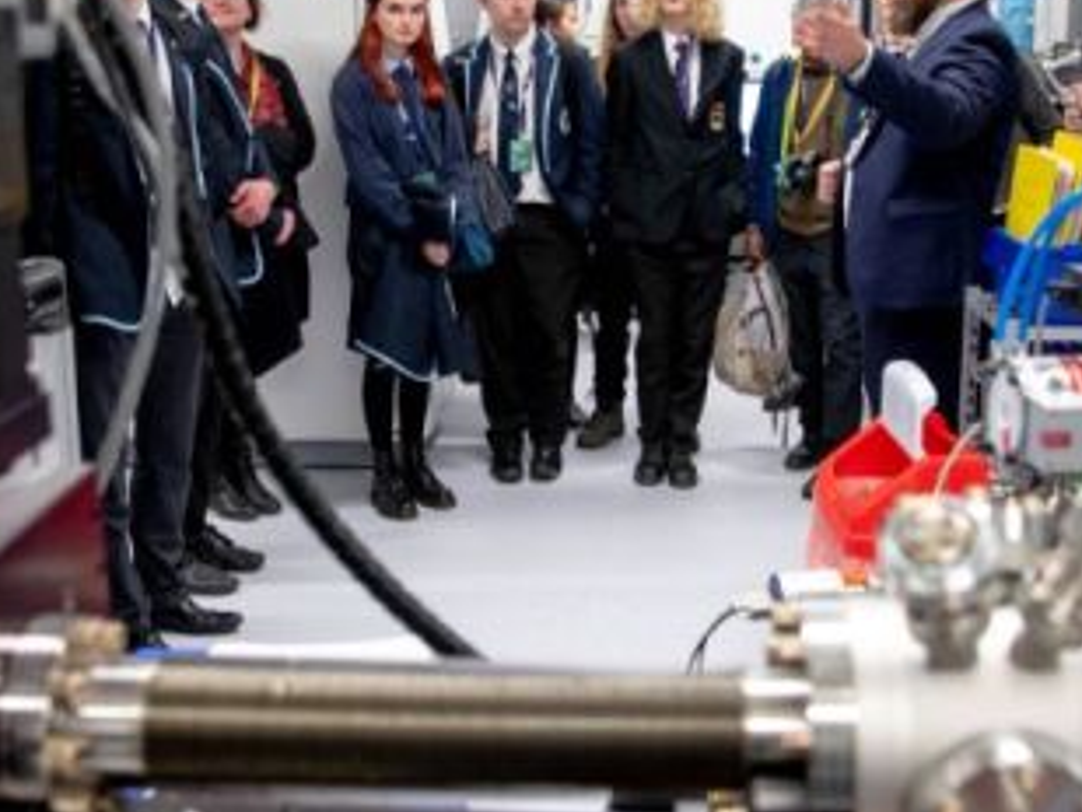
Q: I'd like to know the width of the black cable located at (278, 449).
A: 0.02 meters
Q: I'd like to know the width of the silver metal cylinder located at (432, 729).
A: 0.07 meters
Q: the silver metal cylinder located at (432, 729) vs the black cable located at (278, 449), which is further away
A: the black cable
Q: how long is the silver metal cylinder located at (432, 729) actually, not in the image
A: 0.44 meters
